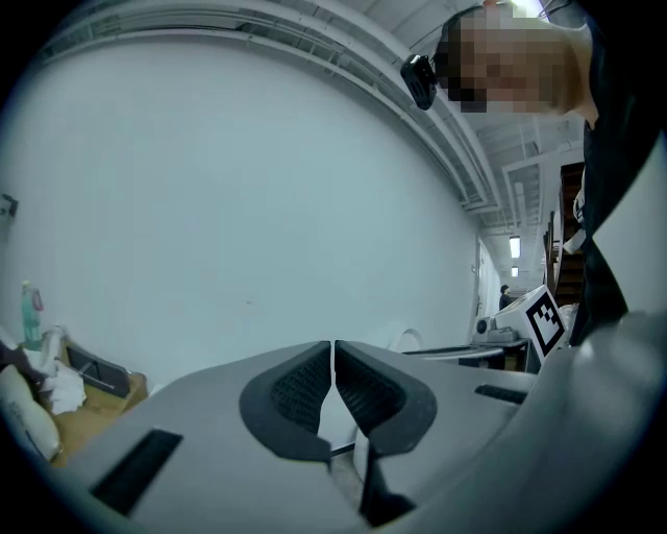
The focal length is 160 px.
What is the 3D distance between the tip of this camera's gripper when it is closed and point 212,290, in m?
0.588

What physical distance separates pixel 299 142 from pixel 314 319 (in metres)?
0.870

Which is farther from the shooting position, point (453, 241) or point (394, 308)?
point (453, 241)

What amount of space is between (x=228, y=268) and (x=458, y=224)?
2.224 meters

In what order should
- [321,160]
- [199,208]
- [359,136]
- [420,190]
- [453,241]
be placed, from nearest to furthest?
[199,208]
[321,160]
[359,136]
[420,190]
[453,241]

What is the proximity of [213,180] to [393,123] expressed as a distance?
152.8cm

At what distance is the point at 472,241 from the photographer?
1877mm

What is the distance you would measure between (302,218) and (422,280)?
97.1cm

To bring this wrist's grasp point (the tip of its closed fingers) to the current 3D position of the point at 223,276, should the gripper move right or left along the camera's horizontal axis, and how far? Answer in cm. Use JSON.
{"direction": "left", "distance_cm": 41.1}

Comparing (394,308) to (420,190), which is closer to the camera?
(394,308)

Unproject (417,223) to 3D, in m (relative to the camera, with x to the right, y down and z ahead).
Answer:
(0.642, -0.317, 1.101)

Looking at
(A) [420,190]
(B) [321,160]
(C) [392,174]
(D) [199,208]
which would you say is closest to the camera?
(D) [199,208]

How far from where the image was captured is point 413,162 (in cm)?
116.9

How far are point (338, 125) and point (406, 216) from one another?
0.761 meters

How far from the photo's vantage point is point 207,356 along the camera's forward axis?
455 mm

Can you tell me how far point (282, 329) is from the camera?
606mm

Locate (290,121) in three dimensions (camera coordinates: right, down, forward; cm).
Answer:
(-22.8, -76.2, 64.8)

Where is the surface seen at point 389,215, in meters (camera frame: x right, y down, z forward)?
(0.355, -0.317, 0.946)

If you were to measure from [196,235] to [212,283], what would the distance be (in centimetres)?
18.7

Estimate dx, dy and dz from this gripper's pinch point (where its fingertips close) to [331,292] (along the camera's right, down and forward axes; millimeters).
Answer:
(-15, 74, 613)

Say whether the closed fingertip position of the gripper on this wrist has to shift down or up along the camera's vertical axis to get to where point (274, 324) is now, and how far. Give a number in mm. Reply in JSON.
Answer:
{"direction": "down", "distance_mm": 188}

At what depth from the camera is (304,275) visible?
0.664 m

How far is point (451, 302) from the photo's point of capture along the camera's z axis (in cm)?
138.3

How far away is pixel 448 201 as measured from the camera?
1484 mm

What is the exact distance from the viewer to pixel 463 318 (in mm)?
1595

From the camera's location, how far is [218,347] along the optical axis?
1.570 ft

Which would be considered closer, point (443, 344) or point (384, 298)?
point (384, 298)
